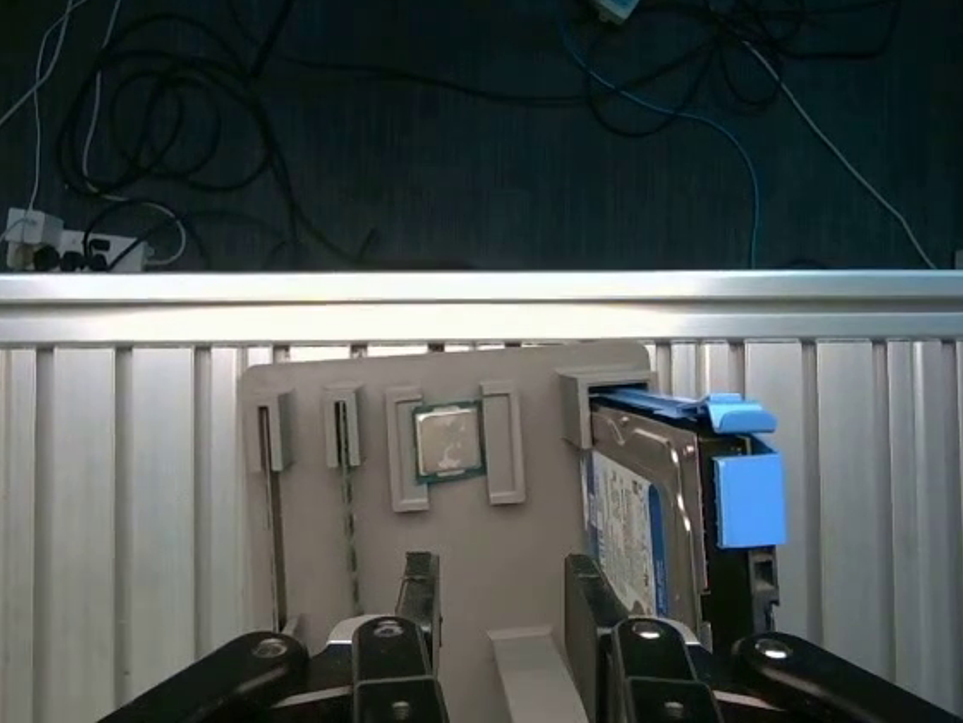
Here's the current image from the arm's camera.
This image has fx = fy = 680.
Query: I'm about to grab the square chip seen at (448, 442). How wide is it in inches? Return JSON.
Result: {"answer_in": 1.2}
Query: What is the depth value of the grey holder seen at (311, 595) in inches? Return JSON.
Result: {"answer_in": 13.2}
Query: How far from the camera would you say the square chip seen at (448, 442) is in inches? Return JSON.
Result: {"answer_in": 13.1}
